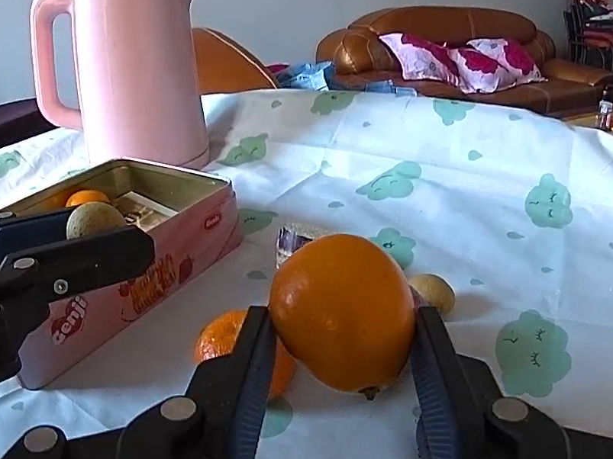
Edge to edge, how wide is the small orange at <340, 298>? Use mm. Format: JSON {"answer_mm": 38}
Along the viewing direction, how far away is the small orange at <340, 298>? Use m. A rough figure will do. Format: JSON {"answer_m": 0.10}
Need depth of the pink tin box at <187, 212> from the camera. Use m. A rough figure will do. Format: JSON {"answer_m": 0.29}
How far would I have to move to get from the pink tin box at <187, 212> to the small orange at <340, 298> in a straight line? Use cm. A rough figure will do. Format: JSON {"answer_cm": 21}
